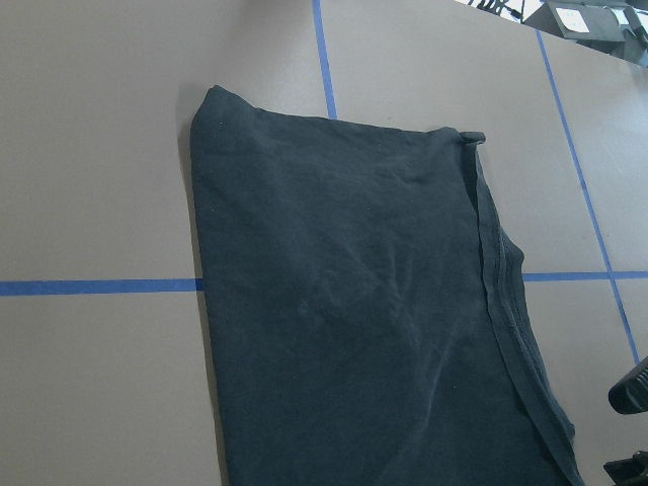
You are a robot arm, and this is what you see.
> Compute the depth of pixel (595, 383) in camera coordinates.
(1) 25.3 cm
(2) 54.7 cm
2
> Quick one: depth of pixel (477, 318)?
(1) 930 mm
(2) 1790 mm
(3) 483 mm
3
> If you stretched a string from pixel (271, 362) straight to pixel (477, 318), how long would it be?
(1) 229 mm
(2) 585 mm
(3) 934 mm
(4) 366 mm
1
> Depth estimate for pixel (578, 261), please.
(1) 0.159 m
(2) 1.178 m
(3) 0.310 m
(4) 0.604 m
4
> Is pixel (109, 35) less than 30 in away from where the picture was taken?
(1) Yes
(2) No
1
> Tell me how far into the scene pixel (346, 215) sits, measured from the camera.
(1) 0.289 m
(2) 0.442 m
2
